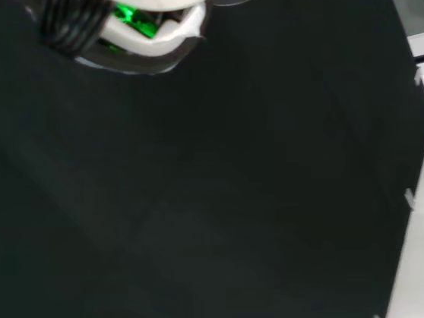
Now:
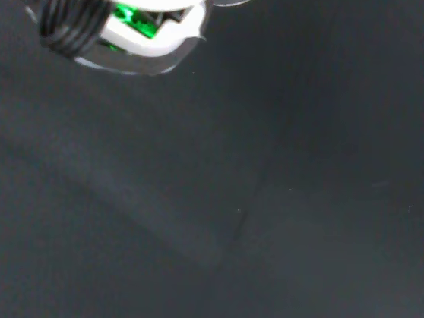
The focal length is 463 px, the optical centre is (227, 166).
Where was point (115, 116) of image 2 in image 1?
[49, 88]
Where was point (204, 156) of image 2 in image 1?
[125, 145]
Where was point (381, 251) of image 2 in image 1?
[255, 257]
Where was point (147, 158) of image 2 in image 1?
[72, 135]
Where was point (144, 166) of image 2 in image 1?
[67, 143]
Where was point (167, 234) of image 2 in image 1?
[76, 211]
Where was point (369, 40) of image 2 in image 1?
[284, 72]
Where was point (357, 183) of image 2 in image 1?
[249, 194]
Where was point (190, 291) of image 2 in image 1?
[87, 268]
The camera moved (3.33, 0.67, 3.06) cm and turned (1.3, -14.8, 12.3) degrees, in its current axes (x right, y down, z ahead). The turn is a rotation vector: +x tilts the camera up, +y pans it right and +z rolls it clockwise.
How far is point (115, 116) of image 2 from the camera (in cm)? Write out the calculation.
In image 1: (49, 88)
Lens distortion: small
Corrected for the turn = (49, 88) rotated by (-1.3, 14.8, -12.3) degrees = (166, 128)
Disparity in x = 166 − 115 = 51 px
Pixels from centre = 166 − 227 = -61 px
Depth = (focal length × move right − pixels from centre × move ahead) ÷ disparity = (463 × 3.33 − (-61) × 3.06) ÷ 51 = (1541.79 − (-186.66)) ÷ 51 = 1728.45 ÷ 51 = 33.9 cm
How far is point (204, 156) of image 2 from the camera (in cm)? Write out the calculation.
In image 1: (125, 145)
Lens distortion: small
Corrected for the turn = (125, 145) rotated by (-1.3, 14.8, -12.3) degrees = (244, 165)
Disparity in x = 244 − 204 = 40 px
Pixels from centre = 244 − 227 = 17 px
Depth = (focal length × move right − pixels from centre × move ahead) ÷ disparity = (463 × 3.33 − 17 × 3.06) ÷ 40 = (1541.79 − 52.02) ÷ 40 = 1489.77 ÷ 40 = 37.2 cm
